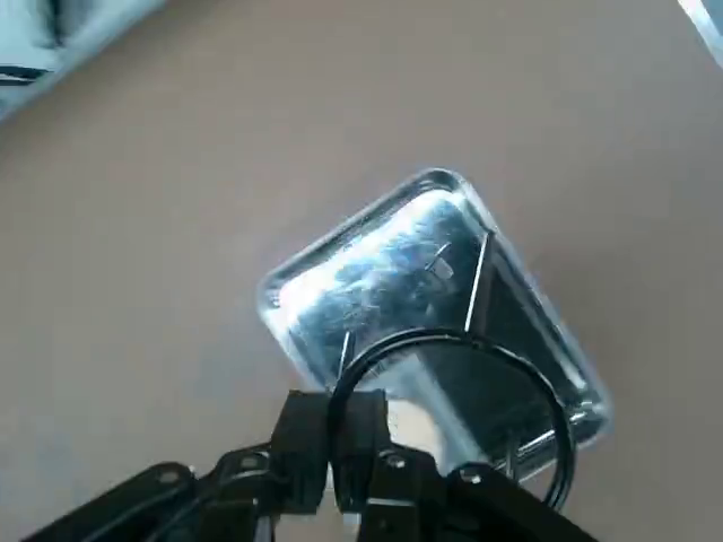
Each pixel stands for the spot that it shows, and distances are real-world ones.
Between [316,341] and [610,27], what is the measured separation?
36.2cm

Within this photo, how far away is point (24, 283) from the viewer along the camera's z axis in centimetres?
42.6

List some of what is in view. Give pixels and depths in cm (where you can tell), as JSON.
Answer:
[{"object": "tray", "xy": [281, 297], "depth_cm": 39.4}, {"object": "wire stand", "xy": [452, 388]}]

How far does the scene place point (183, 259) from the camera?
40.6 cm

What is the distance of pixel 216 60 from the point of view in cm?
39.4

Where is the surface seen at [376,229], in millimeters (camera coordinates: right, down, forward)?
(10, -40, 383)

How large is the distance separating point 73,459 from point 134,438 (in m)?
0.070

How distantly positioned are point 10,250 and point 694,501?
666 millimetres

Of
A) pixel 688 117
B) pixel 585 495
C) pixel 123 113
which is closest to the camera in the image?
pixel 688 117

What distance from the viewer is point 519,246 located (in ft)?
1.223

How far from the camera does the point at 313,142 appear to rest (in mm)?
387

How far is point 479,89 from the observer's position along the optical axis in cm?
36.9

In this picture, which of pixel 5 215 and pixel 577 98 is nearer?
pixel 577 98

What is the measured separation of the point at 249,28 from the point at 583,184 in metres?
0.323

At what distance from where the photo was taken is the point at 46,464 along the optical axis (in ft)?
1.417

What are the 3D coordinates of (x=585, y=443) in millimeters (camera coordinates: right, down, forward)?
(182, 139, 358)

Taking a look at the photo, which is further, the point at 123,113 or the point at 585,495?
the point at 123,113

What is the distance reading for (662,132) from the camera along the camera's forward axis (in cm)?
35.6
